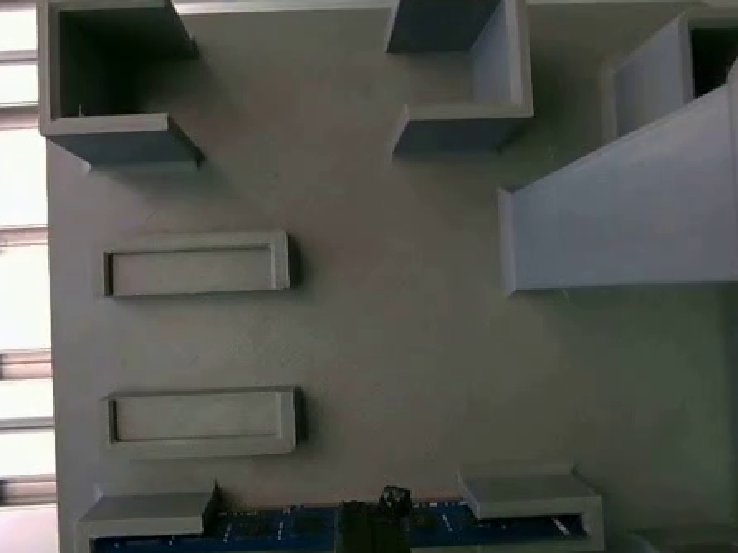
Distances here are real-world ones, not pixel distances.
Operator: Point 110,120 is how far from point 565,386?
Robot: 154 mm or so.
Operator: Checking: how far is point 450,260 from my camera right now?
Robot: Close to 206 mm.
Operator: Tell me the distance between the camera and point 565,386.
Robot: I'd estimate 209 mm.
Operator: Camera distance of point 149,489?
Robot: 196 mm from the camera.
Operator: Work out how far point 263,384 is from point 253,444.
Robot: Just about 19 mm.
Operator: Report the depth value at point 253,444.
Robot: Somewhere near 189 mm.
